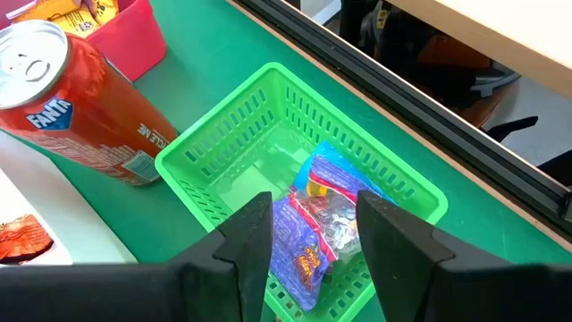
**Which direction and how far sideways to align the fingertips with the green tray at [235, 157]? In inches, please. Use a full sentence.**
Lining my fingers up with the green tray at [235, 157] takes a sideways move of 2.0 in left.

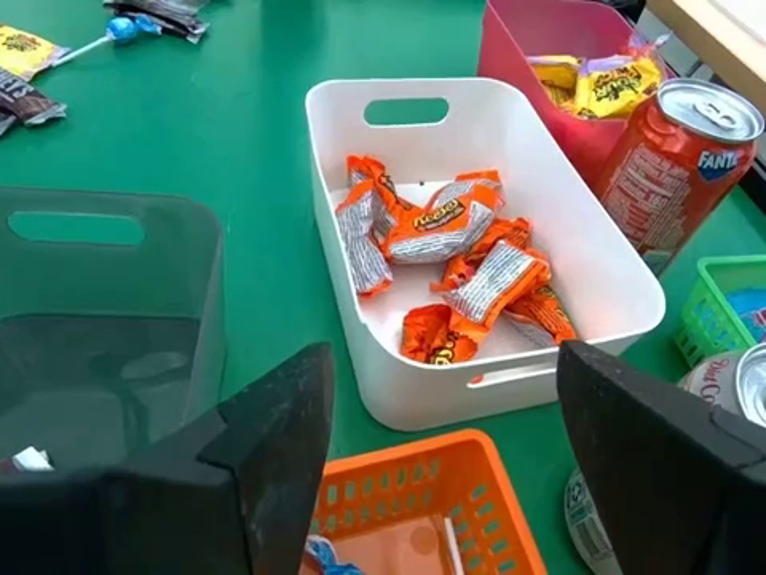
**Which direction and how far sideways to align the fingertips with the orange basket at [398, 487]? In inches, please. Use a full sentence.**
Lining my fingers up with the orange basket at [398, 487] takes a sideways move of 0.3 in left.

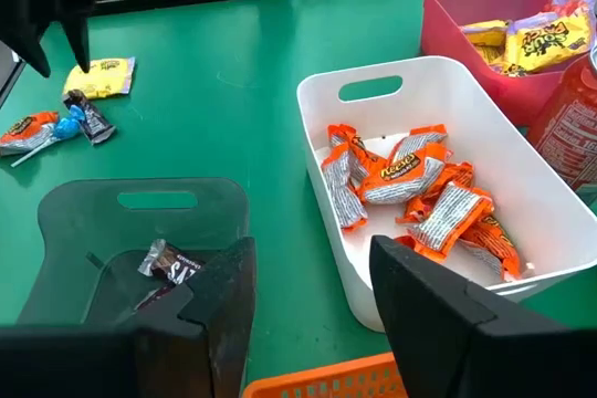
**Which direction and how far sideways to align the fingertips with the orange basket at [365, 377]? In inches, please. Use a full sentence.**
Lining my fingers up with the orange basket at [365, 377] takes a sideways move of 1.4 in right.

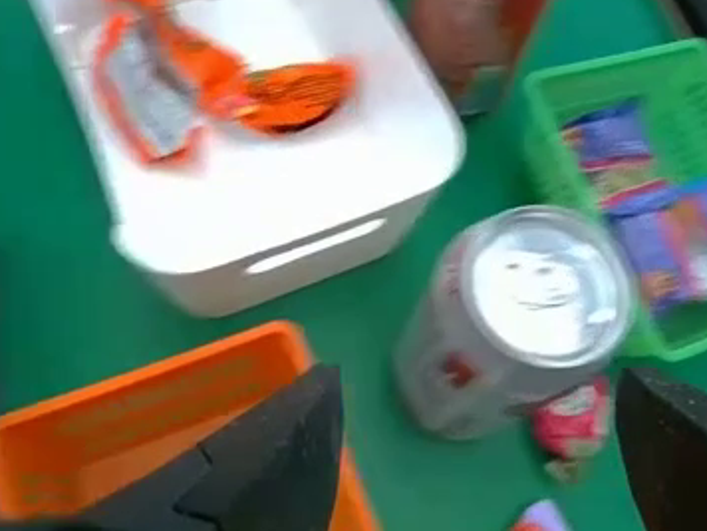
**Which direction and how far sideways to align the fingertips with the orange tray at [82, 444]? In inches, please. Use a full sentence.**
Lining my fingers up with the orange tray at [82, 444] takes a sideways move of 5.5 in left.

